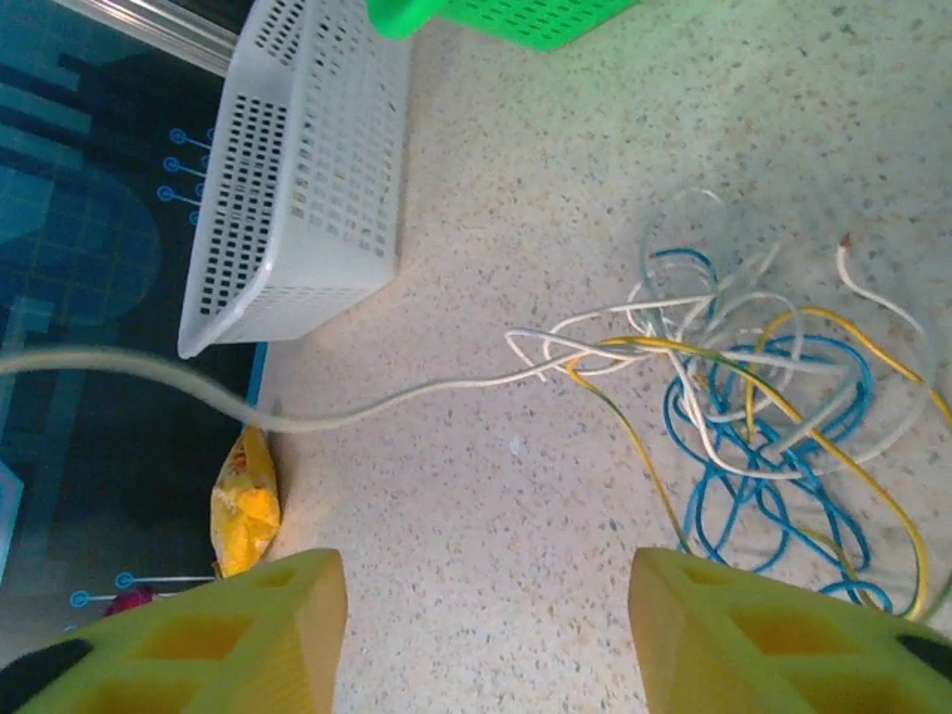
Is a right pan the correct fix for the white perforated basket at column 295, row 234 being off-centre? No
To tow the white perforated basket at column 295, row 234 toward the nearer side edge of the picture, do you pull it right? No
